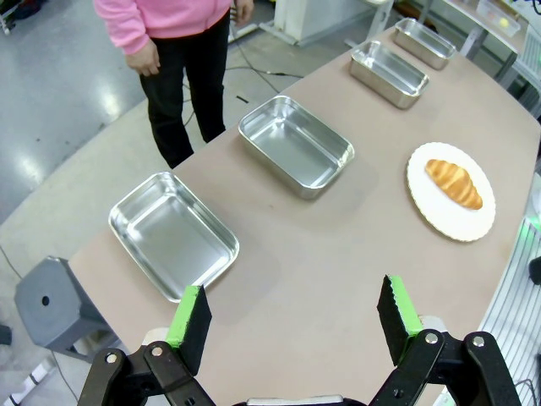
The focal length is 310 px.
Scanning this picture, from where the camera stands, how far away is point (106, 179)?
151.7cm

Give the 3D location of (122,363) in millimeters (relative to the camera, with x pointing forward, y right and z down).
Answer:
(83, -49, 51)

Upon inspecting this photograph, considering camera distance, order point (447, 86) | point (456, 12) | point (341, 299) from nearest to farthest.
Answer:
point (341, 299), point (447, 86), point (456, 12)

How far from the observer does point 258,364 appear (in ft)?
1.290

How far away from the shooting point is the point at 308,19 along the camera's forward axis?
6.305ft

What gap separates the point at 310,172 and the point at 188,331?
0.449m

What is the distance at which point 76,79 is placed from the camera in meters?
1.803

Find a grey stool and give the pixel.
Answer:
[46,299]

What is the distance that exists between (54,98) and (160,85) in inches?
58.25

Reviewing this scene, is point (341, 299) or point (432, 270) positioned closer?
point (341, 299)

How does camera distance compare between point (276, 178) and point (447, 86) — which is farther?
point (447, 86)

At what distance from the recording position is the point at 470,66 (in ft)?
2.536

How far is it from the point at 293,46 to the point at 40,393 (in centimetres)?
269.0

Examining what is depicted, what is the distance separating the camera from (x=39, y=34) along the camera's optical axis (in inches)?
81.61

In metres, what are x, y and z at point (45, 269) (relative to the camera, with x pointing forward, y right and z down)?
(0.845, -0.780, 0.214)

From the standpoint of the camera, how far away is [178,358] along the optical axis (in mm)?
89

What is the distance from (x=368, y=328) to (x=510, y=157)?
0.598 m

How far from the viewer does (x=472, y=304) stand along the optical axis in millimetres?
451
